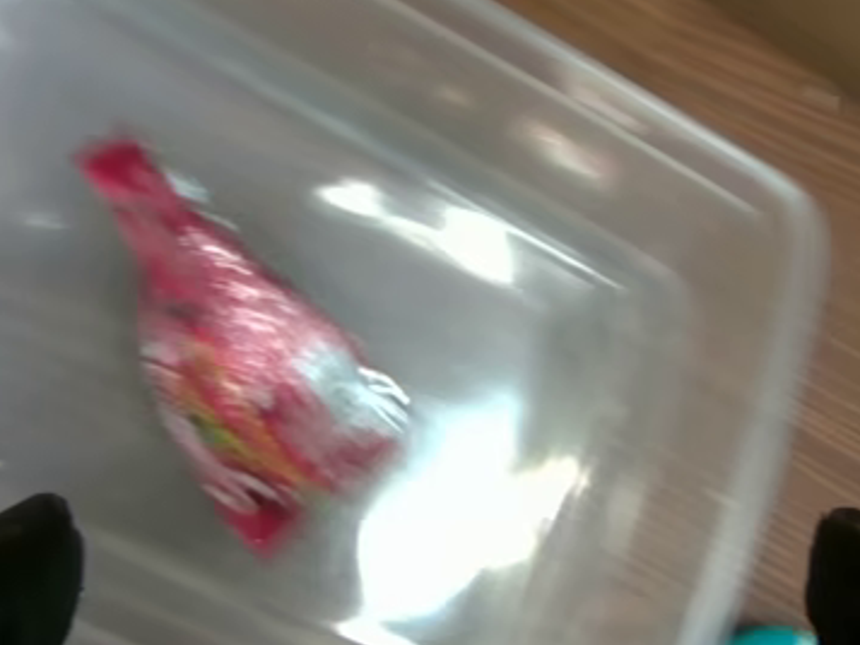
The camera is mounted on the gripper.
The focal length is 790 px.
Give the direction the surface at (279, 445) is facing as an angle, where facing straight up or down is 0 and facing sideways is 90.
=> About 8°.
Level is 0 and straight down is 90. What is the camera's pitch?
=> About 74°.
